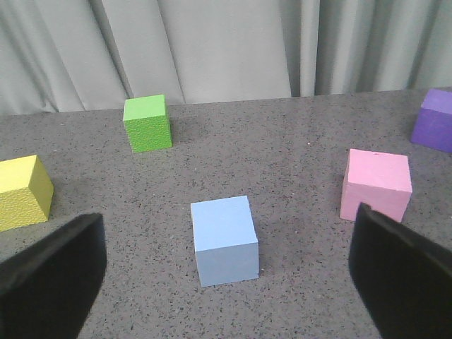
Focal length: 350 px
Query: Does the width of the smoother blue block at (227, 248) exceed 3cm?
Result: Yes.
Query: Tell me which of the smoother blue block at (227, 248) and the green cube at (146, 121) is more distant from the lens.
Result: The farther one is the green cube.
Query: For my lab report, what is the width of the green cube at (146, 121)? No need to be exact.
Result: About 6cm across.
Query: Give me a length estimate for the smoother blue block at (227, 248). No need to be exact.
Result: About 8cm, I think.
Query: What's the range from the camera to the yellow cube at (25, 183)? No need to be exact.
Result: It's roughly 40cm from the lens.
